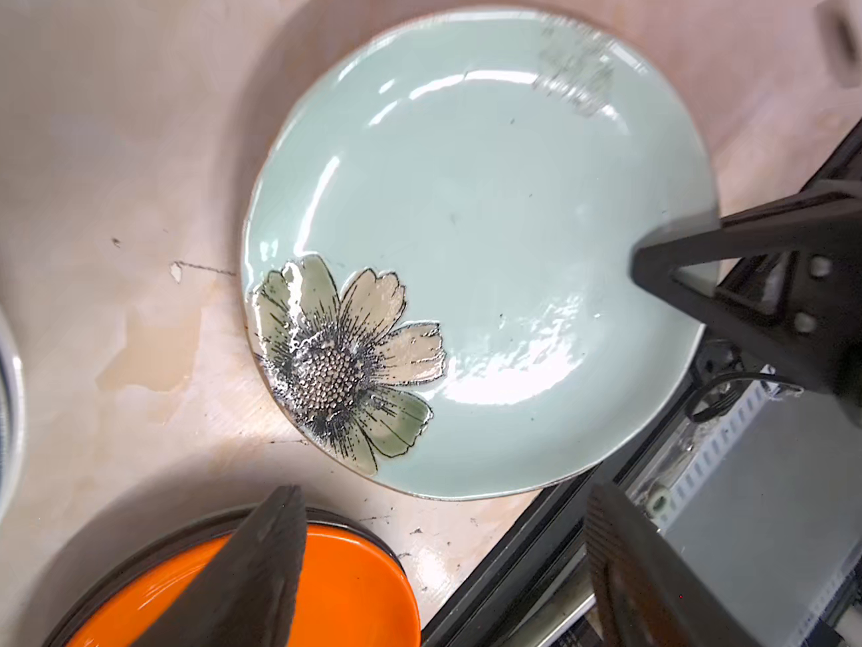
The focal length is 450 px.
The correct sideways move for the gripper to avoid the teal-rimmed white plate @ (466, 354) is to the left.
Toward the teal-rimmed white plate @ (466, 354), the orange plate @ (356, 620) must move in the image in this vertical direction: up.
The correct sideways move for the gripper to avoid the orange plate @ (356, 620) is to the right.
